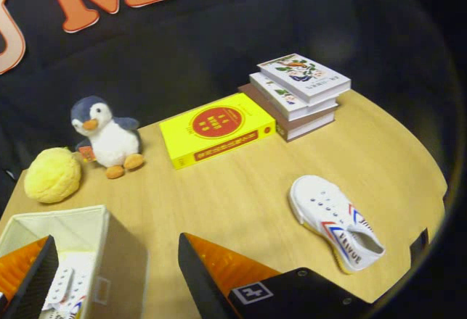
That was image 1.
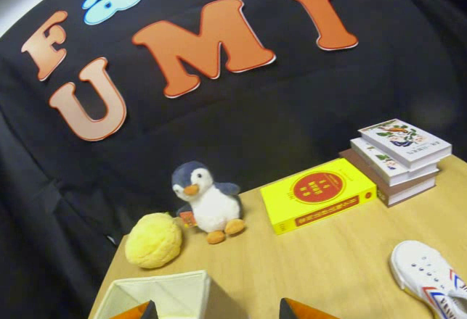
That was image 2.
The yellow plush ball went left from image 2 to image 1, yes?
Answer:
Yes.
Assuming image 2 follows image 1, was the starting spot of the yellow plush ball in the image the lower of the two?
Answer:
No.
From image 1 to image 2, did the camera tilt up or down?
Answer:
Up.
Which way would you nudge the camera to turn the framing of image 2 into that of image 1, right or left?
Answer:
Right.
